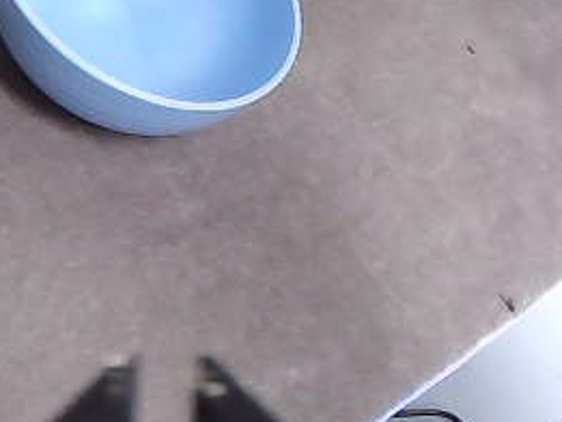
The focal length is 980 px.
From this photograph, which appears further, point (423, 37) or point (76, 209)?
point (423, 37)

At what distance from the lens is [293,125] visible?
46.7 centimetres

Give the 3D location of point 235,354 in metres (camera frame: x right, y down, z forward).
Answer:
(-0.018, 0.056, 0.384)

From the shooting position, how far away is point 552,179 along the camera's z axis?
549 mm

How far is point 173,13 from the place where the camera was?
1.472 feet

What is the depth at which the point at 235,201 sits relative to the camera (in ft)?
1.391

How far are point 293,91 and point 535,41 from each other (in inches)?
7.87

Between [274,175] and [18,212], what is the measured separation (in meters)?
0.127

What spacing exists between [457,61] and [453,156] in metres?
0.071

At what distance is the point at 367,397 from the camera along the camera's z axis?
0.408m

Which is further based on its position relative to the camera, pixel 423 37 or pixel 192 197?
pixel 423 37

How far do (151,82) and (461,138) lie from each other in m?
0.182

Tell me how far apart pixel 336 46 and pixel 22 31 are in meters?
0.201

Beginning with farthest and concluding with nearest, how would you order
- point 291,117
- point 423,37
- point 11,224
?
point 423,37
point 291,117
point 11,224

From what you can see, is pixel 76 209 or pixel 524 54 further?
pixel 524 54

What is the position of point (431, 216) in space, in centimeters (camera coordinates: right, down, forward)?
(7.2, 0.2, 48.4)

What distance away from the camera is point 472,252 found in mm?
486

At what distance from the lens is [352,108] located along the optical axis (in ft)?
1.622

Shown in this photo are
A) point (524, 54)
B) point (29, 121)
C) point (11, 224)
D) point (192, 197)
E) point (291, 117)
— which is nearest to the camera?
point (11, 224)

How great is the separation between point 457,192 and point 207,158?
0.141m

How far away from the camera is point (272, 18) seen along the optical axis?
42.9cm

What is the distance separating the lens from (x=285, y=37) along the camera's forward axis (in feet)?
1.367

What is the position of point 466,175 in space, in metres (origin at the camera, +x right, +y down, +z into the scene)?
(0.093, -0.018, 0.513)
